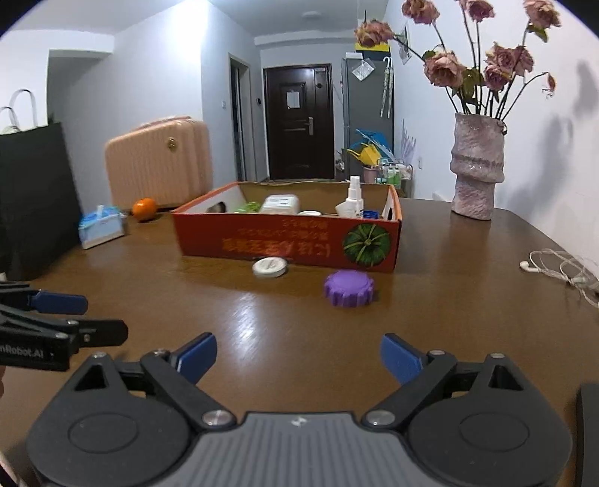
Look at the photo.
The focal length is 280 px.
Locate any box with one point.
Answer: (x=292, y=240)
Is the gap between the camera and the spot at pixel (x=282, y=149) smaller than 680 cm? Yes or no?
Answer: yes
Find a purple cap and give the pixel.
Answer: (x=349, y=289)
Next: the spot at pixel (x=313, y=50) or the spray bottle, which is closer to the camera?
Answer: spray bottle
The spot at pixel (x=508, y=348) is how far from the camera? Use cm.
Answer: 20.0
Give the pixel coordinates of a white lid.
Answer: (x=270, y=267)
